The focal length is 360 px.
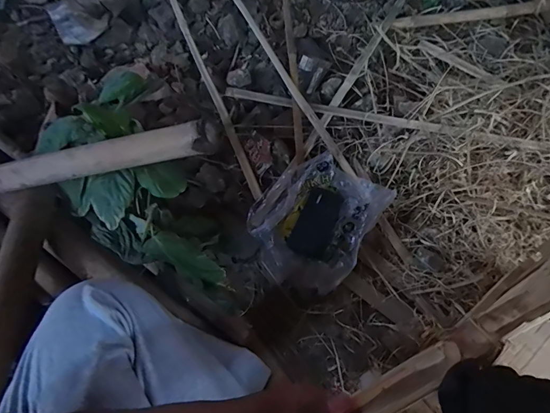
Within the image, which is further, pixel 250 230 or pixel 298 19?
pixel 298 19

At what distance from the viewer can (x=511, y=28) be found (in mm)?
1013

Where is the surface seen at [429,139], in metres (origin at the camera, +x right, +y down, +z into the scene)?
(0.381, -0.163, 0.850)

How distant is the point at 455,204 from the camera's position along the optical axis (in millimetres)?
768

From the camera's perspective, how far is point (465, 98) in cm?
87.0

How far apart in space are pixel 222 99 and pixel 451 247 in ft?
2.242

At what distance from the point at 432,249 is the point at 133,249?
1.945 feet

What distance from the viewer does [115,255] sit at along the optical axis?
0.685 metres

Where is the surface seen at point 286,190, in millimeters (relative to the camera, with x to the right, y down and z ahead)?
(29, -34, 823)

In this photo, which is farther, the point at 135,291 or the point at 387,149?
the point at 387,149

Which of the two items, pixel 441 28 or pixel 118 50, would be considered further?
pixel 118 50

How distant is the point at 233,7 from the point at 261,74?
0.285 meters

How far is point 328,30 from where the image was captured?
1.097 meters

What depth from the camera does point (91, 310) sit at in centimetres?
50.1

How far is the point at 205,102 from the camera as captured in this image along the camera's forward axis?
3.295 feet

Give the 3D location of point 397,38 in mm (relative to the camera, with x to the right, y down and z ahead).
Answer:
(364, -491, 1040)

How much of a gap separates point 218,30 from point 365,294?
883mm

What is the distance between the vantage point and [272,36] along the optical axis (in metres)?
1.103

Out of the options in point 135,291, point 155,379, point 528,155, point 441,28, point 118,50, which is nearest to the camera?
point 155,379

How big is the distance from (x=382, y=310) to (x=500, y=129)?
1.754 ft

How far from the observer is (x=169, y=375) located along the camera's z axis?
0.489 meters

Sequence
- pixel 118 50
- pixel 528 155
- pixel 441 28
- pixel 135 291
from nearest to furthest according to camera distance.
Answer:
pixel 135 291 < pixel 528 155 < pixel 441 28 < pixel 118 50

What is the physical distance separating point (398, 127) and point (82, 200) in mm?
717
